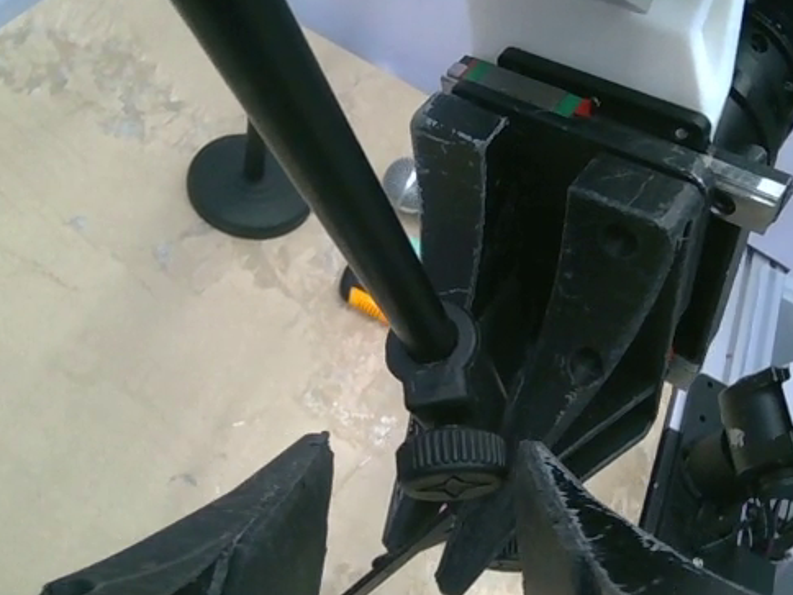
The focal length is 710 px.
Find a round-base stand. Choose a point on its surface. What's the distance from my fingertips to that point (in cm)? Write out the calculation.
Where the fingertips would meet: pixel (423, 451), depth ≈ 14.8 cm
Round-base stand: pixel (249, 207), depth ≈ 60.3 cm
Ahead = object depth - fingertip depth = 60.3 - 14.8 = 45.5 cm
Right of the fingertips ≈ -17.4 cm
Down from the fingertips ≈ -13.4 cm
Straight-line distance = √(ahead² + right² + down²) = √(45.5² + (-17.4)² + (-13.4)²) = 50.5 cm
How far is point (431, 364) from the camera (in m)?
0.135
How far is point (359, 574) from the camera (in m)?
0.501
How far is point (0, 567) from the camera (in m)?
0.435
